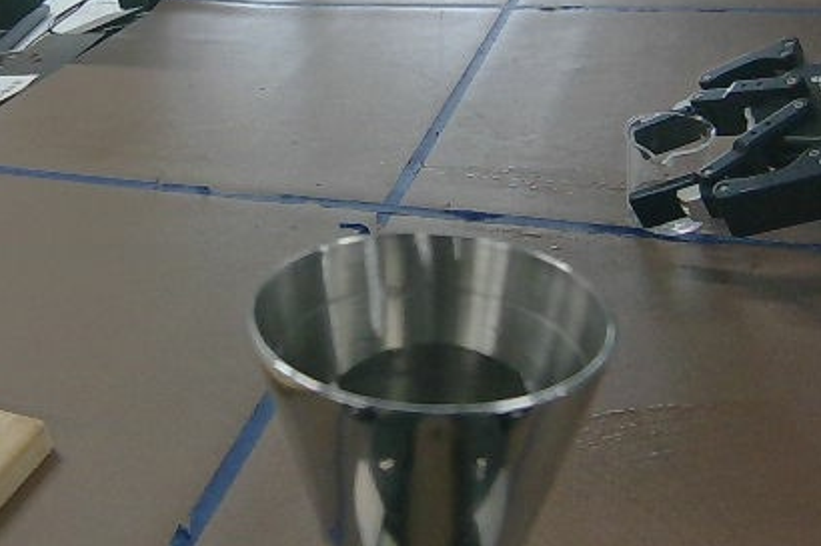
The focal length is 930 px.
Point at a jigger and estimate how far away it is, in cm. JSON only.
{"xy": [435, 363], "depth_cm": 20.9}
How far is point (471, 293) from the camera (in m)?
0.211
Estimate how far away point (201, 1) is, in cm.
106.9
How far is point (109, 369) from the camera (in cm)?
48.4
